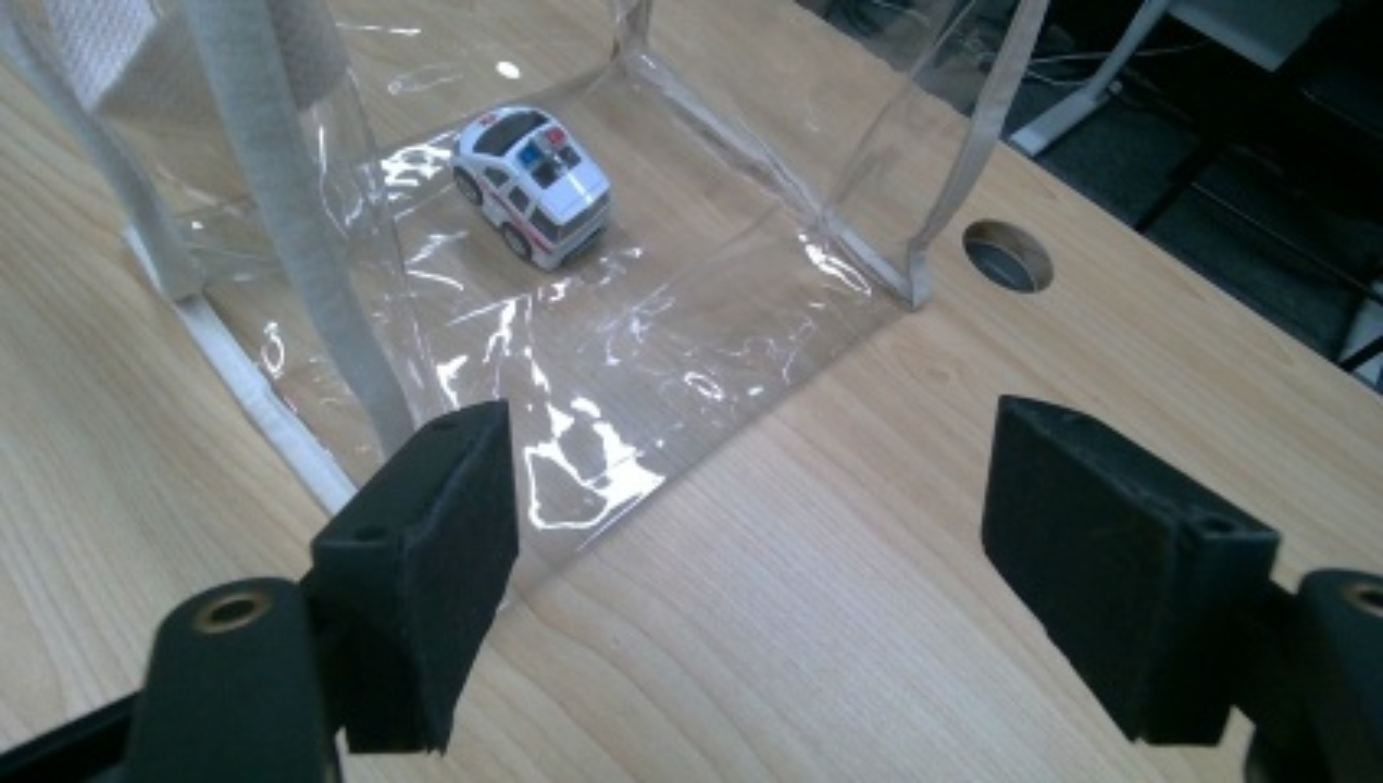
the small white toy police car grasp width ... 6 cm
